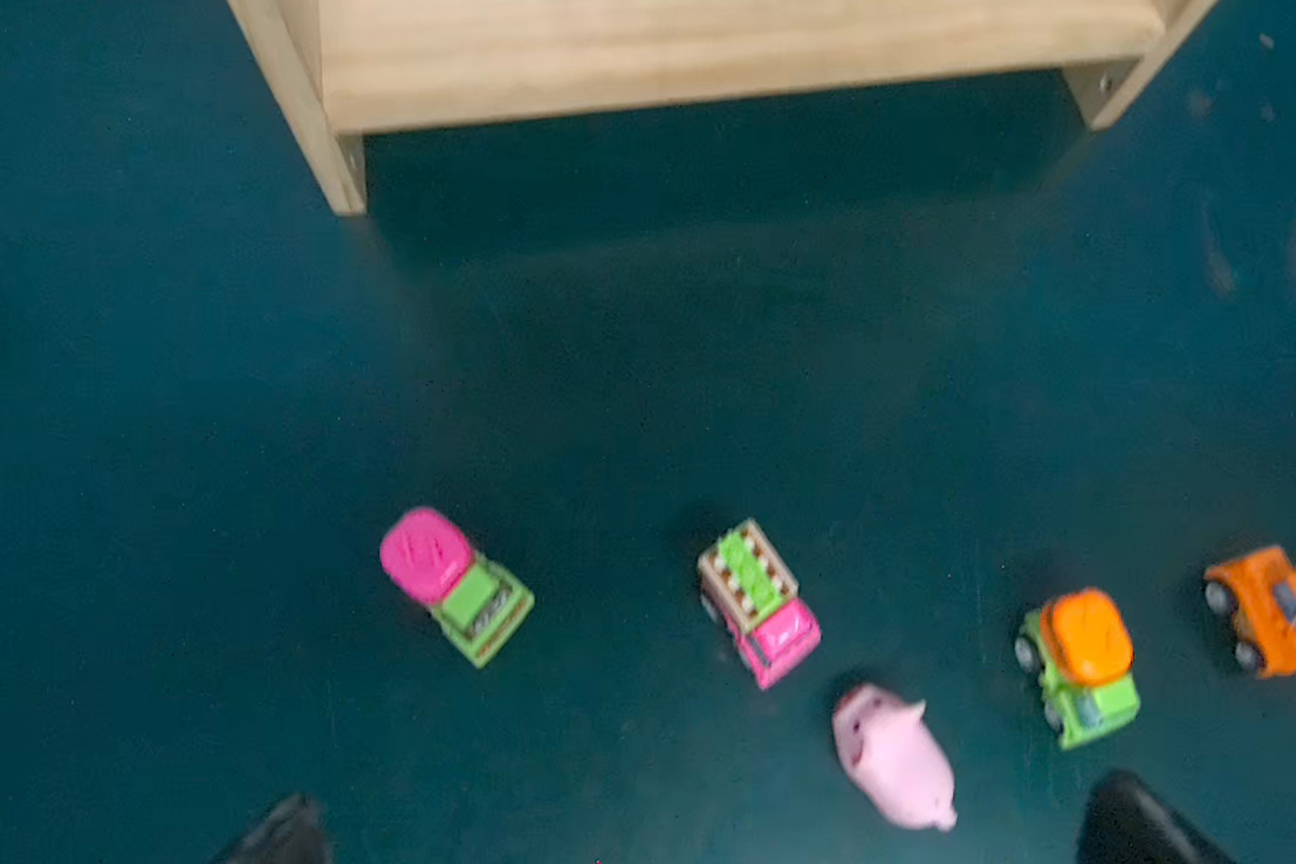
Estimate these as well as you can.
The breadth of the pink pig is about 0.033 m.
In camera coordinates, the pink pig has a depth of 0.274 m.
